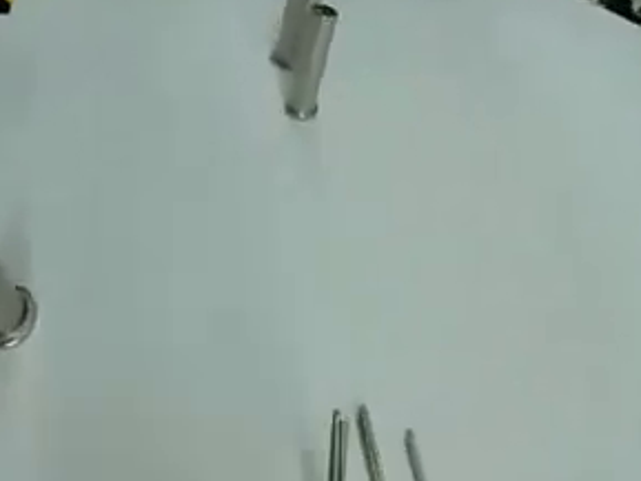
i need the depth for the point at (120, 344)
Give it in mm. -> It's 158 millimetres away.
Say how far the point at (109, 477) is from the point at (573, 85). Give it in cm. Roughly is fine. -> Roughly 44 centimetres.
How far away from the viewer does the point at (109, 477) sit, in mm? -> Depth: 130 millimetres.
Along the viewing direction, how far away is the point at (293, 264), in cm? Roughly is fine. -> The point at (293, 264) sits about 19 centimetres away.
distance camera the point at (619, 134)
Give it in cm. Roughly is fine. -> About 34 centimetres.
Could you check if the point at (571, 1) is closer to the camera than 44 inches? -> yes
